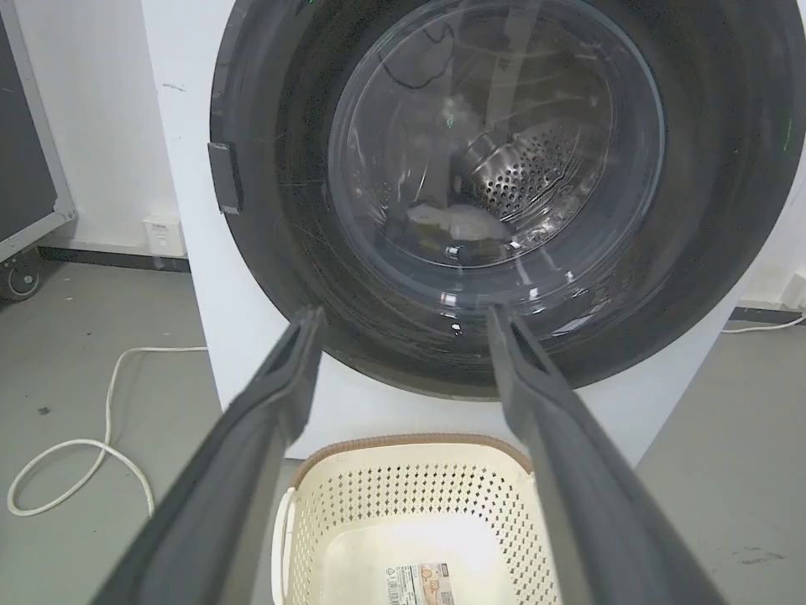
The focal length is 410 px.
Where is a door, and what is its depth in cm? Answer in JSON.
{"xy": [715, 210], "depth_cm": 34.9}
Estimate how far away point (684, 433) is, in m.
0.768
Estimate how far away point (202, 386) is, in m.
0.772
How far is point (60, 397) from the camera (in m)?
0.730
